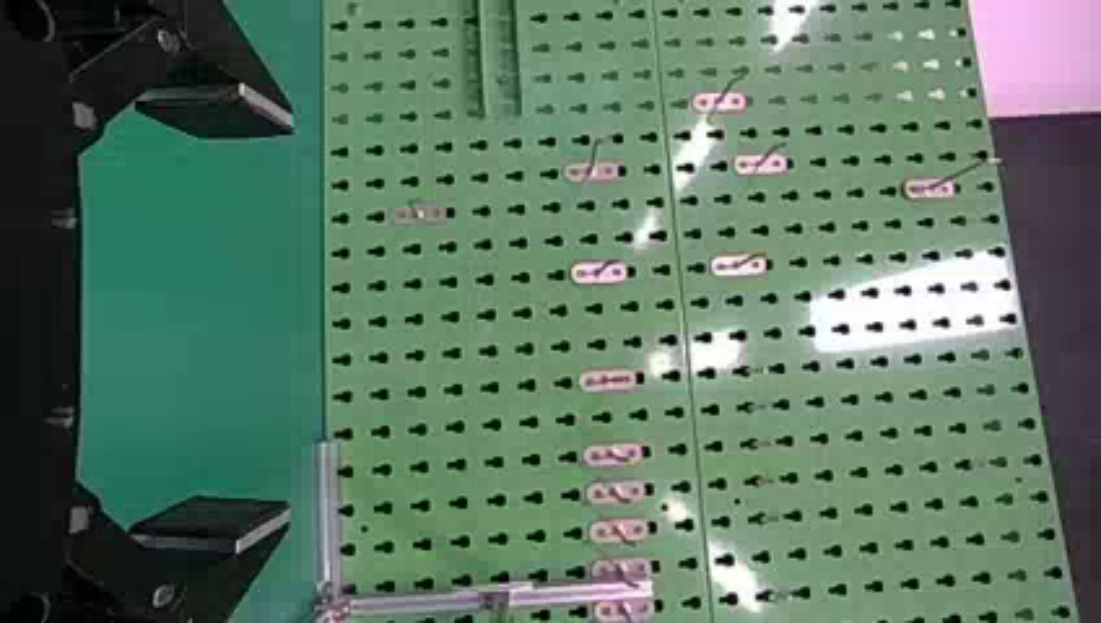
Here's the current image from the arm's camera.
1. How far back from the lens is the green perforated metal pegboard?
about 79.3 centimetres
